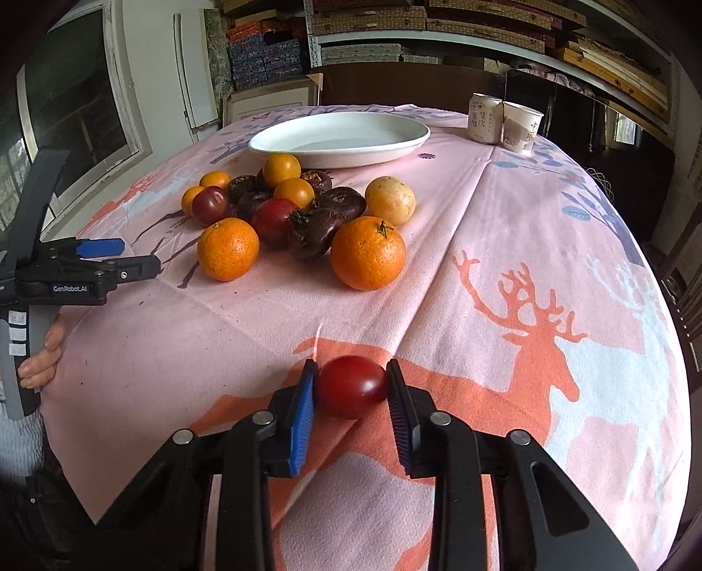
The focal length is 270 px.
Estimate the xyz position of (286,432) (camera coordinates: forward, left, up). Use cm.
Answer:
(7.0, 1.9, -3.8)

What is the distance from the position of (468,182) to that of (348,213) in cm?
15.8

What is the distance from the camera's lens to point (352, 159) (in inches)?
10.37

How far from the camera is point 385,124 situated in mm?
393

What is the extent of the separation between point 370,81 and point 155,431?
140.0 centimetres

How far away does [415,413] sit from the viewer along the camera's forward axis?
0.077 m

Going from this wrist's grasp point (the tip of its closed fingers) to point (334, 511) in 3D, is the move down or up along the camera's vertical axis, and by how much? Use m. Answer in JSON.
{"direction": "down", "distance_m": 0.050}

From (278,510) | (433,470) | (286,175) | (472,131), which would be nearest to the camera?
(433,470)

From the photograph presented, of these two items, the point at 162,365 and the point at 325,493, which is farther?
the point at 162,365

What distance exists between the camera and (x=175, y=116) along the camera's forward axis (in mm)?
983

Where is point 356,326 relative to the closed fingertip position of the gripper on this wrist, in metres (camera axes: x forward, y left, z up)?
(0.022, -0.001, 0.021)

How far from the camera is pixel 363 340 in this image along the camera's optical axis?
14.5 centimetres

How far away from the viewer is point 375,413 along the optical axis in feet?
0.379

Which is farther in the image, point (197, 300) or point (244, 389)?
point (197, 300)

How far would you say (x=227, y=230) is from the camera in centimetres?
16.5

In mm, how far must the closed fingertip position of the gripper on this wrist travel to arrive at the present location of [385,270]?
60

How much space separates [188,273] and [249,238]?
72mm

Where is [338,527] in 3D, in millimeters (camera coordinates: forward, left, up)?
(80, 6, -91)

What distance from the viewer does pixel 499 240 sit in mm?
193

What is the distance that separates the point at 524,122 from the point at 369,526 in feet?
1.675

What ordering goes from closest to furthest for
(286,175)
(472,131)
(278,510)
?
(278,510), (286,175), (472,131)

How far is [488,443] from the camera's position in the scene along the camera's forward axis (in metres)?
0.067

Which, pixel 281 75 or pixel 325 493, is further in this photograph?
pixel 281 75

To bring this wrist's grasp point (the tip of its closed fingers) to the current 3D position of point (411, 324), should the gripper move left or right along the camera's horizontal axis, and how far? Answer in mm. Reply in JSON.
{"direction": "right", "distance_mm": 32}

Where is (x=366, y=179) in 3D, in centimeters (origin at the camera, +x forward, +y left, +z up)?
(27.7, -1.5, 13.1)

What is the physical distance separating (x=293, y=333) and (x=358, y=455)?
7.6 centimetres
